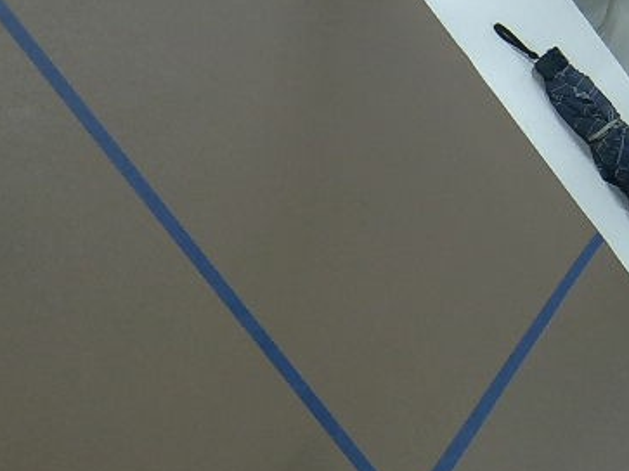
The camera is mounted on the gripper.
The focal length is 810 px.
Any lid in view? No.
i need the depth for pixel <337, 419>
Use centimetres. No need to be exact. 41
Give me the depth of pixel <453, 295>. Use centimetres. No need to be exact. 53
Find a folded umbrella and give the pixel. <600, 125>
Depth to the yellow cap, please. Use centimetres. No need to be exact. Not in frame.
